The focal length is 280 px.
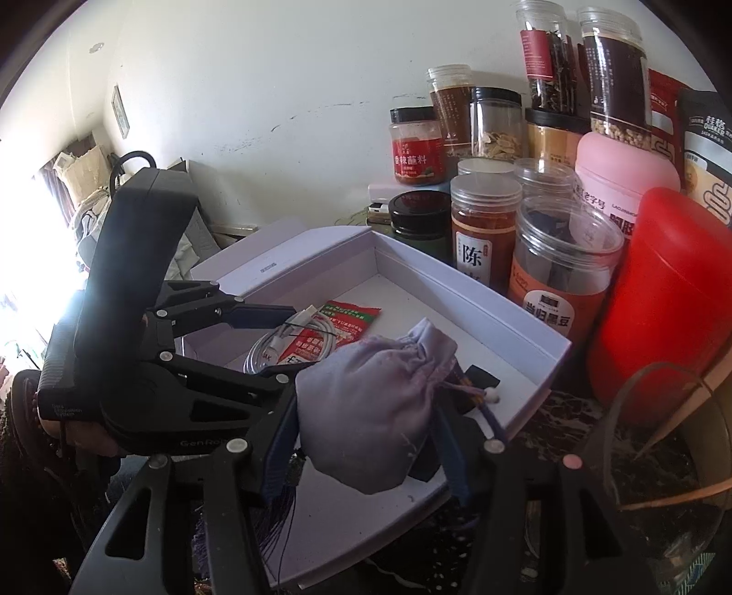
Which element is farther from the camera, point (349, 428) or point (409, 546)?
point (409, 546)

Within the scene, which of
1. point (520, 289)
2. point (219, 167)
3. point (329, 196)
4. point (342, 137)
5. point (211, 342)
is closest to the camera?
point (520, 289)

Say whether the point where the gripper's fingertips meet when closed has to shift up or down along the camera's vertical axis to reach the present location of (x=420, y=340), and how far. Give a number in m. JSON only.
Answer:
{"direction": "up", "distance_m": 0.027}

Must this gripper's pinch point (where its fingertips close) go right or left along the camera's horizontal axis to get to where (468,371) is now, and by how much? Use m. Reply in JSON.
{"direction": "right", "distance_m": 0.074}

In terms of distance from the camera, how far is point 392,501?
0.489 ft

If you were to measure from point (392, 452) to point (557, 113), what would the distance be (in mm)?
324

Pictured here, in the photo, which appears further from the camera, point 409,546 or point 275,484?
point 409,546

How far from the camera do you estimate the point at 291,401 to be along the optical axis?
3.90 inches

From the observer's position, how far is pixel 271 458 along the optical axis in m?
0.070

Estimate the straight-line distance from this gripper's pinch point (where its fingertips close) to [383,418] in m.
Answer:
0.036

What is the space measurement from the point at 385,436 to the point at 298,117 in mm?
570

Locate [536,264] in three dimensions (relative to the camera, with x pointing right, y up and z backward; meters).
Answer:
(0.116, 0.035, -0.163)

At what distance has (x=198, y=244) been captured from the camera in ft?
2.561

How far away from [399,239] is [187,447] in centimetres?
26.0

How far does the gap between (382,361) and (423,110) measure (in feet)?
1.098

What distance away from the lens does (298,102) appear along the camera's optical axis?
0.413 metres

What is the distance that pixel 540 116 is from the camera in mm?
189

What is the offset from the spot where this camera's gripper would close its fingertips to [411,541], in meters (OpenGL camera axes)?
(0.028, -0.102, -0.002)

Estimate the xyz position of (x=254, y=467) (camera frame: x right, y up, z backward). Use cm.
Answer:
(-3.1, -4.2, -6.6)

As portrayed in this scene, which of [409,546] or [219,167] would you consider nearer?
[409,546]

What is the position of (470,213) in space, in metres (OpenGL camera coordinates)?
(0.082, 0.079, -0.196)

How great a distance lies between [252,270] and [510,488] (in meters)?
0.338

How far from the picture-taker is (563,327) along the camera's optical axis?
0.167 metres

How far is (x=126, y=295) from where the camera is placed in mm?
69

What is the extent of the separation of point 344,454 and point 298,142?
0.580m

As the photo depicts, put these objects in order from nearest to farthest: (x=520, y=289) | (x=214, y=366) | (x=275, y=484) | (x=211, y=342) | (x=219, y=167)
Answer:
1. (x=275, y=484)
2. (x=214, y=366)
3. (x=520, y=289)
4. (x=211, y=342)
5. (x=219, y=167)

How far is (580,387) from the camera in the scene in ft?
0.565
